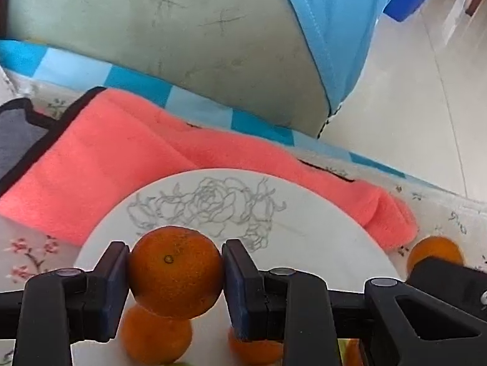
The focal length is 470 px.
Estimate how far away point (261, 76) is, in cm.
38.3
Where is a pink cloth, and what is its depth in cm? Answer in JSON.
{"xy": [121, 143], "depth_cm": 28.3}
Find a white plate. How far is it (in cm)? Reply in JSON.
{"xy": [284, 222], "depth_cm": 28.4}
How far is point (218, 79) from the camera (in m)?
0.398
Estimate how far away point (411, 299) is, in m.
0.087
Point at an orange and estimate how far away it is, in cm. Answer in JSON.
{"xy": [173, 268], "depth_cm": 13.0}
